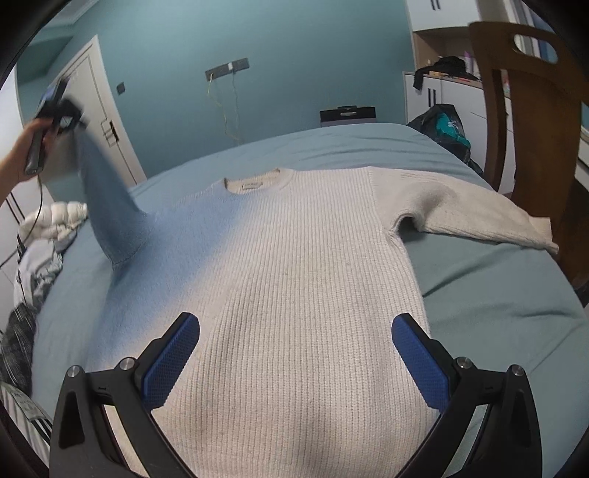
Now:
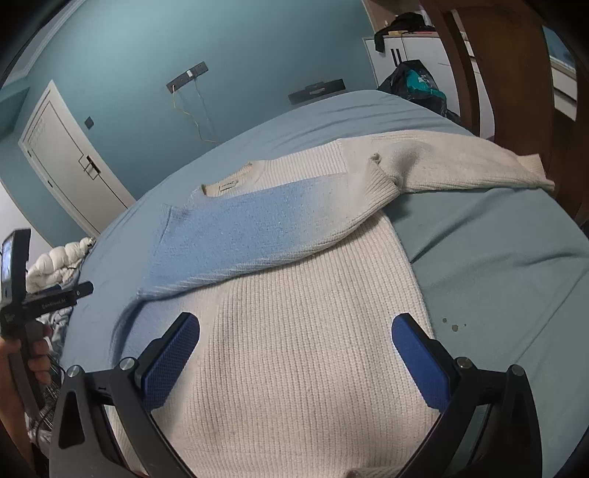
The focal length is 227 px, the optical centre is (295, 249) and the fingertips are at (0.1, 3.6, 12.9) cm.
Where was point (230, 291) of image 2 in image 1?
[242, 290]
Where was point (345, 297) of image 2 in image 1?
[360, 318]
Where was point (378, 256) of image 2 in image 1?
[394, 285]
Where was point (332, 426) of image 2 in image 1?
[327, 440]
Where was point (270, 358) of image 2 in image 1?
[275, 364]
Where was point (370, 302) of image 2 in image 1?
[382, 327]
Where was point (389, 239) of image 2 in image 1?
[406, 272]
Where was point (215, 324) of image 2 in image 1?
[222, 321]
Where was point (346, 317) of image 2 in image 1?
[359, 337]
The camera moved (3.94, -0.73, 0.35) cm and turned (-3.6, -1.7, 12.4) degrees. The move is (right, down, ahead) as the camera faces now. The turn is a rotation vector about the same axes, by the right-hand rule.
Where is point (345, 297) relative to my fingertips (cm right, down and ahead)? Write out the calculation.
Same point in image 1: (360, 318)
Lens distortion: too large to triangulate
Depth by eye ≈ 24.1 cm
Right of the camera ≈ 5.5 cm
Down from the camera ≈ 5.2 cm
From the fingertips = (right, down, depth) - fingertips = (5.5, 5.2, 24.1) - (0.1, 3.6, 12.9) = (5.4, 1.6, 11.2) cm
Would the fingertips close on that exact spot? no
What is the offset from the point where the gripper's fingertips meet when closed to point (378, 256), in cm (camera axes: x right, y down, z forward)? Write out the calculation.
Same point in image 1: (394, 285)
Lens distortion: too large to triangulate
Depth by eye ≈ 25.7 cm
Right of the camera ≈ 10.0 cm
Down from the camera ≈ 0.8 cm
From the fingertips = (right, down, depth) - fingertips = (10.0, 0.8, 25.7) - (0.1, 3.6, 12.9) = (9.9, -2.8, 12.8) cm
Would the fingertips close on that exact spot? no
